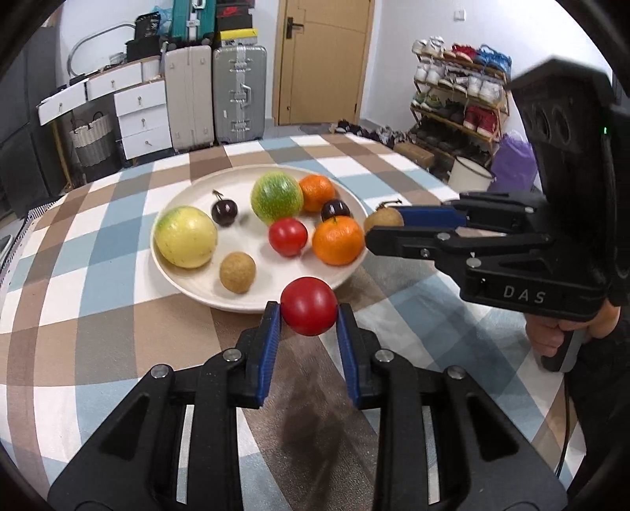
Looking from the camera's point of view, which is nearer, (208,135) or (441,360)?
(441,360)

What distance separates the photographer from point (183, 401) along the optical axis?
2.46 inches

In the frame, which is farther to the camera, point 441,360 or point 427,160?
point 427,160

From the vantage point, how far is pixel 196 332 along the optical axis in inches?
5.81

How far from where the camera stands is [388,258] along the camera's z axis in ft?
0.717

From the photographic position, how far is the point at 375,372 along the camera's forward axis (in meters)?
0.075

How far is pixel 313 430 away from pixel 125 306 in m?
0.166

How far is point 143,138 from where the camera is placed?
1.179 metres

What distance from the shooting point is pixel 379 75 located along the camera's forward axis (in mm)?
1840

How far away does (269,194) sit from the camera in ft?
0.658

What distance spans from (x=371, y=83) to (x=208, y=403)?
264.4 cm

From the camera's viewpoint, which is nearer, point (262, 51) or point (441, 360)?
point (441, 360)

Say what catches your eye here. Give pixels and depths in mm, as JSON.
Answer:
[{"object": "cream plate", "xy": [184, 275], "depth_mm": 172}, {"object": "red tomato", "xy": [308, 306], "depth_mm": 109}]

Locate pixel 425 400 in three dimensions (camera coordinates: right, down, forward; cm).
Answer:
(3.9, 5.2, 6.2)

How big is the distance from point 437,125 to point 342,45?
1.193m

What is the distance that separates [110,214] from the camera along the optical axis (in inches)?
9.22

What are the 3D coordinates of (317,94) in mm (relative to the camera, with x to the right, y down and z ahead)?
(86, -1417, 1951)

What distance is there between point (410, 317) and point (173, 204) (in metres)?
0.238
